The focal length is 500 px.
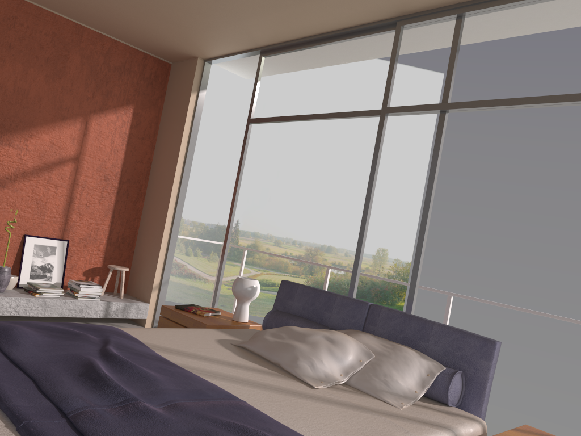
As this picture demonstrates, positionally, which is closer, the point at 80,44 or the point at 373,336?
the point at 373,336

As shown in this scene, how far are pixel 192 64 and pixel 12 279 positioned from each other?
303 centimetres

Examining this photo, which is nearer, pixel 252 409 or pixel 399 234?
pixel 252 409

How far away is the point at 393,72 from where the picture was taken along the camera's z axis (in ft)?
13.0

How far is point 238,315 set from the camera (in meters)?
3.93

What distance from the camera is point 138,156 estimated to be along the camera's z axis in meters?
6.05

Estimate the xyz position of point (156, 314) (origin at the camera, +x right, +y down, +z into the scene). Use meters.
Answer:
(-1.52, 1.10, 5.74)

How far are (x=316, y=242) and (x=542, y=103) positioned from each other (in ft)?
65.5

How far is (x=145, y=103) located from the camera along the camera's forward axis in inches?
238

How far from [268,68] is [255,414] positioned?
181 inches

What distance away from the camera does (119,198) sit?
5935 millimetres

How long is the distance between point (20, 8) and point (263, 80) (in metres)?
18.5

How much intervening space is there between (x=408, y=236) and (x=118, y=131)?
19.2 metres

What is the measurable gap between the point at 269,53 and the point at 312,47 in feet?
1.92

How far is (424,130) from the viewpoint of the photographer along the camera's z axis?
23598 mm

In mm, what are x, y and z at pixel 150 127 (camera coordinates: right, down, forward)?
(-1702, -1101, 6122)

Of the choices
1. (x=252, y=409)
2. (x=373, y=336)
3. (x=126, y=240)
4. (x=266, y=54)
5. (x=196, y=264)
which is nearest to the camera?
(x=252, y=409)

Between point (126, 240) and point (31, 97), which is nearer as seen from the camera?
point (31, 97)

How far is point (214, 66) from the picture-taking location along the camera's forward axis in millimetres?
22761

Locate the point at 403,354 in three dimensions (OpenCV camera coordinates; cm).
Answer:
(61, 74, 272)

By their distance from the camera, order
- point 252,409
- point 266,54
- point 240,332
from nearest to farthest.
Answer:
point 252,409 < point 240,332 < point 266,54

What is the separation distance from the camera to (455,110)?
3.55 m

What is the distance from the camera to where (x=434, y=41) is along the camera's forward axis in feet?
14.1
